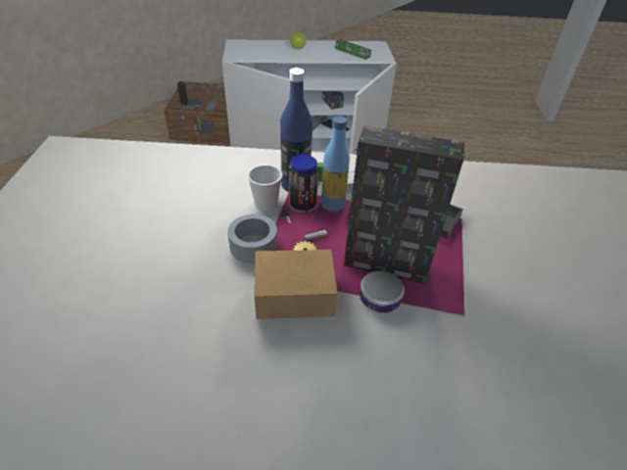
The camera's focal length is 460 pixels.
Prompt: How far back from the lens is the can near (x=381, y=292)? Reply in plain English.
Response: The can near (x=381, y=292) sits about 0.884 m away.

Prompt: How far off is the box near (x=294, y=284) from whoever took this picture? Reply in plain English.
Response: That's 0.846 m.

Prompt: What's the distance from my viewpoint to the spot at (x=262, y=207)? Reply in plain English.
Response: The depth is 1.091 m.

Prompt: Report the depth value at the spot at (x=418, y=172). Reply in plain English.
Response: Close to 0.776 m.

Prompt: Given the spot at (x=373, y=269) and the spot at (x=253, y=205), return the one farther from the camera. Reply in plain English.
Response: The spot at (x=253, y=205) is more distant.

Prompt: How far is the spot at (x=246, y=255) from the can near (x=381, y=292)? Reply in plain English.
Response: Roughly 0.290 m in a straight line.

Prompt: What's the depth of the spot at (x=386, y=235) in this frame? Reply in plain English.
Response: The depth is 0.889 m.

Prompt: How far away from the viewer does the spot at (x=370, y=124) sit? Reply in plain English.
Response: I'd say 2.221 m.

